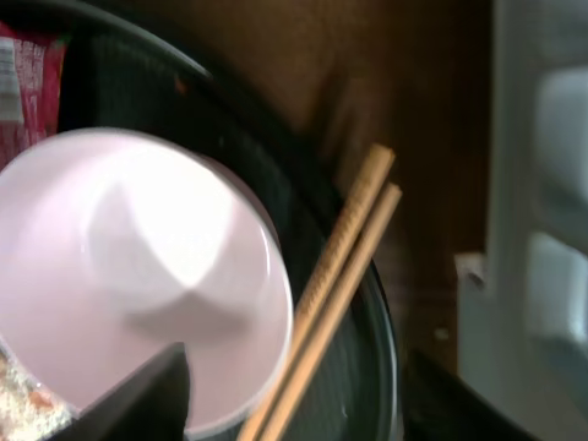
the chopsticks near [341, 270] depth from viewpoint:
15.0 cm.
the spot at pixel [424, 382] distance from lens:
7.6 cm.
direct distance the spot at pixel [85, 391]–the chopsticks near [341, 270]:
11.6 cm.
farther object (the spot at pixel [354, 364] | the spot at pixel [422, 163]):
The spot at pixel [354, 364].
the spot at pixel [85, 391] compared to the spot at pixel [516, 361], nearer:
The spot at pixel [516, 361].
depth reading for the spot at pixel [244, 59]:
16.0 cm.
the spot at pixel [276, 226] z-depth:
17.3 cm.
